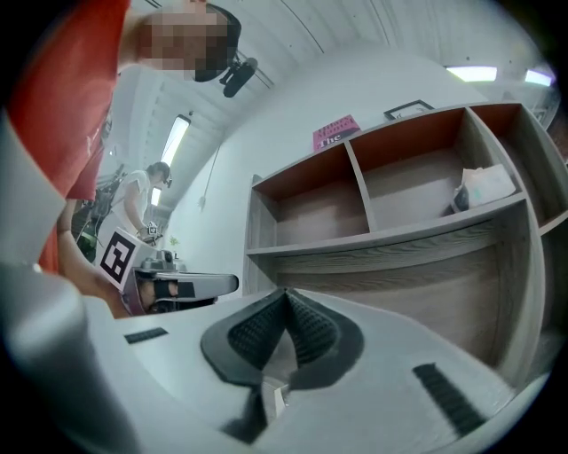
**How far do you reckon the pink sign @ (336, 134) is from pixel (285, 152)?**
28.8 cm

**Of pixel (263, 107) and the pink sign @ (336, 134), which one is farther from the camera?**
Pixel (263, 107)

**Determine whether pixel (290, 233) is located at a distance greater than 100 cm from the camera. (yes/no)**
No

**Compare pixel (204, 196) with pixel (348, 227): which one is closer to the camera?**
Pixel (348, 227)

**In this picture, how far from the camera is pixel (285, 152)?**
60.6 cm

